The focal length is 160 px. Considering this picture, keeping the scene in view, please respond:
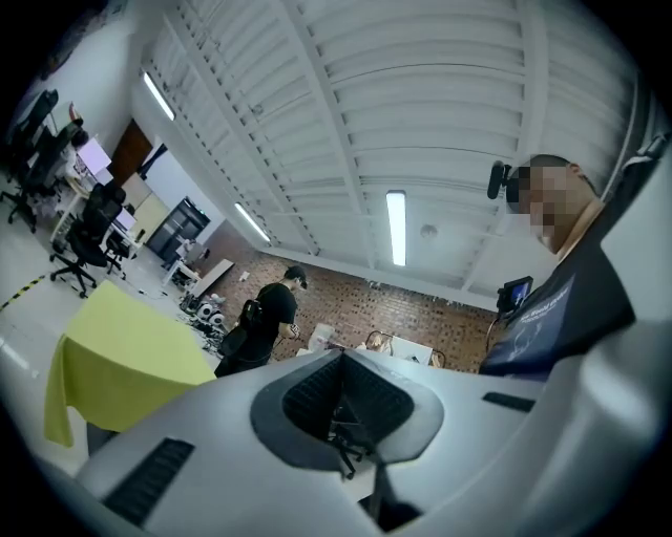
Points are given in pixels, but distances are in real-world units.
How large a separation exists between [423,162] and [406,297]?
6.827 ft

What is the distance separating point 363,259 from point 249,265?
3.503m

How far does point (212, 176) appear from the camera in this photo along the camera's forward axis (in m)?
2.875

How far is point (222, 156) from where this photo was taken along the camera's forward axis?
238.7 centimetres

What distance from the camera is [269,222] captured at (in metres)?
3.909

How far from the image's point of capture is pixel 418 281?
2706 mm

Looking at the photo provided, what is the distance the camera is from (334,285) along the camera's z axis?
3.235 meters

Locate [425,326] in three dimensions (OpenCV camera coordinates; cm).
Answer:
(139.2, 90.6, 224.9)

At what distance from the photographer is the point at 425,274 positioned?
2750mm

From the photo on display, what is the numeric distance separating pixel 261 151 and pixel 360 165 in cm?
162.4

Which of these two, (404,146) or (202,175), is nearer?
(404,146)

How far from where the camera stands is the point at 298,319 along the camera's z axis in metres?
3.029

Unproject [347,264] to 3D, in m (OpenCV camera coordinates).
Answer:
(0.200, -0.107, 3.432)

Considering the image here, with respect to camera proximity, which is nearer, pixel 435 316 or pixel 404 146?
pixel 404 146

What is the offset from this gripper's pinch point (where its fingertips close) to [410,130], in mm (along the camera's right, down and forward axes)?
(672, -1371, 1022)

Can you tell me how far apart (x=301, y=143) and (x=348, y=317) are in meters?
2.783

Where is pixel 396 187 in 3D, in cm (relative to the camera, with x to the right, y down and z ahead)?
(70.6, -99.9, 172.5)

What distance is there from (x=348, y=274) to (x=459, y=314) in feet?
7.168

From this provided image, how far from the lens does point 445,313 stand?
2249 millimetres

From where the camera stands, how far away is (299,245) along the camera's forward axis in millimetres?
4147

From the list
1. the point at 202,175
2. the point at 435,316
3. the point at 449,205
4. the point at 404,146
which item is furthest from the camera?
the point at 202,175

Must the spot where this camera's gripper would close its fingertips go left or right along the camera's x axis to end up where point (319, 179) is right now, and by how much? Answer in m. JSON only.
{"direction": "left", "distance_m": 0.272}

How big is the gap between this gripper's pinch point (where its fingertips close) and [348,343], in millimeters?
2662

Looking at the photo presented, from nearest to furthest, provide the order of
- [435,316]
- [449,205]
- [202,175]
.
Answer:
[449,205]
[435,316]
[202,175]

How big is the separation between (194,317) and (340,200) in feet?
12.910

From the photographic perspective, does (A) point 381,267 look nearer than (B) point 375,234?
No

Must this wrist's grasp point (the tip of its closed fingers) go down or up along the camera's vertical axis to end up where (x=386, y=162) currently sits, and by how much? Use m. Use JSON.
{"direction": "up", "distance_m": 1.247}
